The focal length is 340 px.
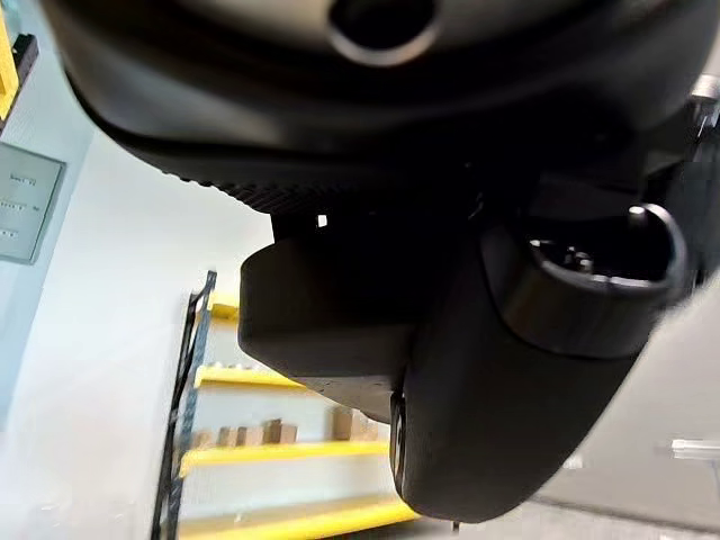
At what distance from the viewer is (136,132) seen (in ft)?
0.192

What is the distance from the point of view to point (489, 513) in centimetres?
8.7

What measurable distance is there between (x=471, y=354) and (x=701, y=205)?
0.366 ft

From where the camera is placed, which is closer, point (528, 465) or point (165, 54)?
point (165, 54)

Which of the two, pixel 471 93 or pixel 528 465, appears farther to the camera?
pixel 528 465

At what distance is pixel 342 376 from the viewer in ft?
0.323

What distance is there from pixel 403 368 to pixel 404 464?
0.086 feet

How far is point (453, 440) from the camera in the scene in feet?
0.228

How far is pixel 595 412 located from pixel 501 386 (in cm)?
2.0

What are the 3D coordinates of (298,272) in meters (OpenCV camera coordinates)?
(-0.020, -0.003, 0.090)

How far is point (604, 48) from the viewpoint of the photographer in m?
0.045

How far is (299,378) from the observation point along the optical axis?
105 millimetres

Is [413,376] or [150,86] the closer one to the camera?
[150,86]

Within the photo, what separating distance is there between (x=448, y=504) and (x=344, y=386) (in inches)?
1.67

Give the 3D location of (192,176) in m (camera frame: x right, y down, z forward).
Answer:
(-0.034, -0.020, 0.064)

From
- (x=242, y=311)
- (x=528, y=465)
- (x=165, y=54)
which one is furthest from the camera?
(x=242, y=311)

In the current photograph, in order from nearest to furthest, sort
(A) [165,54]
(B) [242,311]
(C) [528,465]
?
(A) [165,54] < (C) [528,465] < (B) [242,311]

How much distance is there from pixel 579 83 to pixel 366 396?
9.7 centimetres

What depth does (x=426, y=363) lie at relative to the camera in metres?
0.068

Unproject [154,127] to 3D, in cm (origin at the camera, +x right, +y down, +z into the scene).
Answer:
(-3.6, -2.5, 5.6)

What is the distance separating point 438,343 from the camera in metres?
0.065

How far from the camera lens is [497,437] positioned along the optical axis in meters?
0.067
